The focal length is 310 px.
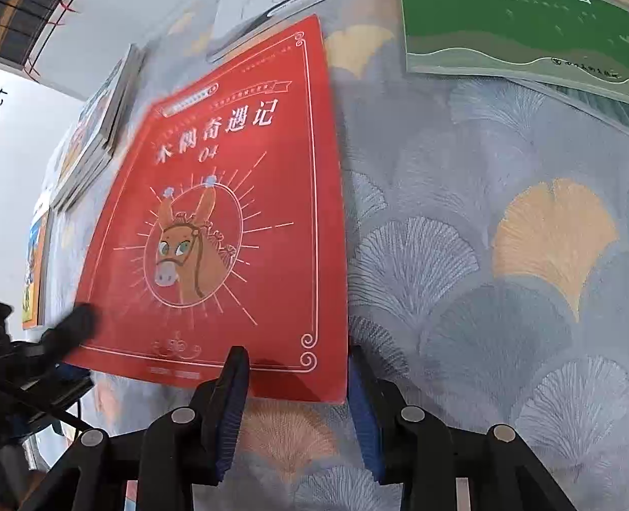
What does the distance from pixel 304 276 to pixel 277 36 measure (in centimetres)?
16.2

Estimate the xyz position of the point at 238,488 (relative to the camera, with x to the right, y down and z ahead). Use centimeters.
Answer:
(-3.7, 12.0, 12.4)

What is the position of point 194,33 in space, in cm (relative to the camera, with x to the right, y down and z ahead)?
(-11.4, -22.7, 23.8)

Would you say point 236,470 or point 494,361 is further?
point 236,470

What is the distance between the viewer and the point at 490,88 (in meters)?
0.10

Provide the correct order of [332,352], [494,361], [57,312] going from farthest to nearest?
[57,312] > [332,352] > [494,361]

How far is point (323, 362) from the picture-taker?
11.0 centimetres

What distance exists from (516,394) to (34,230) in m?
0.72

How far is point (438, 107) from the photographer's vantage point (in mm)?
113

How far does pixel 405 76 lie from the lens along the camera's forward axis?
12.2 cm

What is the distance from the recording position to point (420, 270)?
107 mm

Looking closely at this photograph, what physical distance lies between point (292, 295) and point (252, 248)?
0.096 ft

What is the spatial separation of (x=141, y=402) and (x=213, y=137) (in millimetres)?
180

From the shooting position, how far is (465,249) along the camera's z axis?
0.10m

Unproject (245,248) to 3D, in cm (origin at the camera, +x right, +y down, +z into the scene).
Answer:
(-3.1, -0.3, 13.6)

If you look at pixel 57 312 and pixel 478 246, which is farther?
pixel 57 312

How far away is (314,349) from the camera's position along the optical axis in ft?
0.37

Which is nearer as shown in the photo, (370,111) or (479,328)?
(479,328)

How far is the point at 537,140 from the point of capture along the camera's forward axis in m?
0.09

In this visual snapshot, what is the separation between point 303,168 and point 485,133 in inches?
3.11

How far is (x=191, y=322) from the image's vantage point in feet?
0.45

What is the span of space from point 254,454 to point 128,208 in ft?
0.57

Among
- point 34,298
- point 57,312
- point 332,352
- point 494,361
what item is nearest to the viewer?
point 494,361
